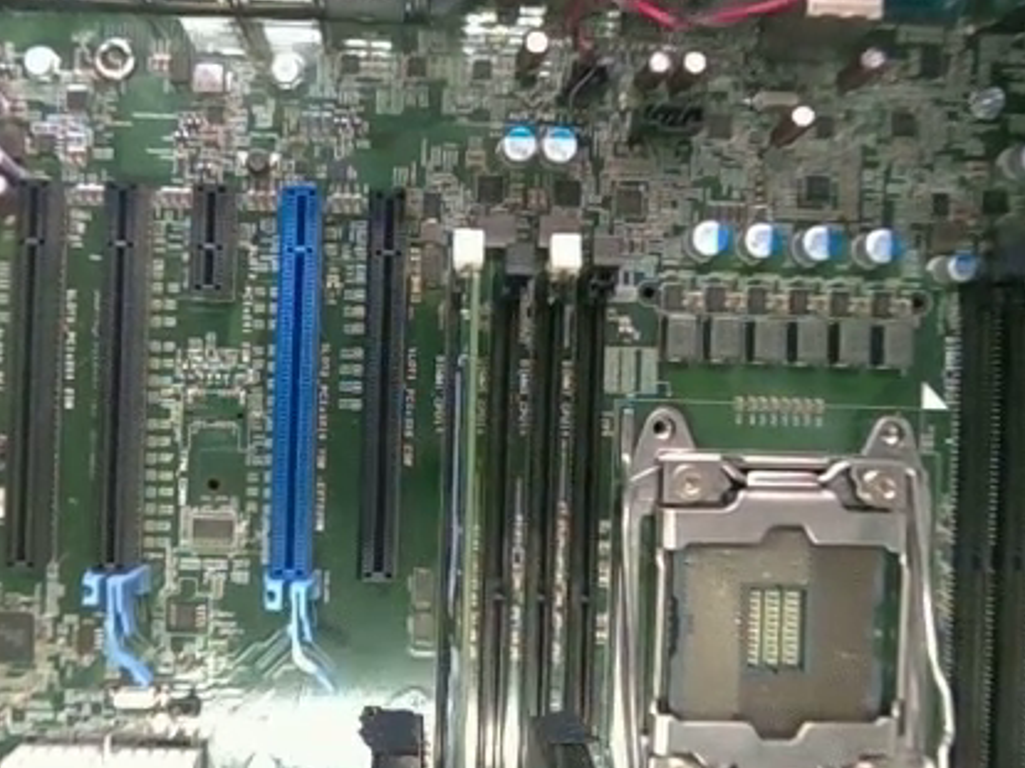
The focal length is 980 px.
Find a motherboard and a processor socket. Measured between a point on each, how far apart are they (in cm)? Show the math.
Motherboard: at (570, 355), depth ≈ 23.7 cm
Processor socket: at (781, 680), depth ≈ 23.5 cm
Offset across the image ≈ 9.3 cm
Depth offset = 23.7 − 23.5 = 0.2 cm
Straight-line distance = √(offset across the image² + depth offset²) = √(9.3² + 0.2²) = 9.3 cm
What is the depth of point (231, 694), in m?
0.23
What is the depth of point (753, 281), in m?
0.24
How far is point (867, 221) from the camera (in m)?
0.24
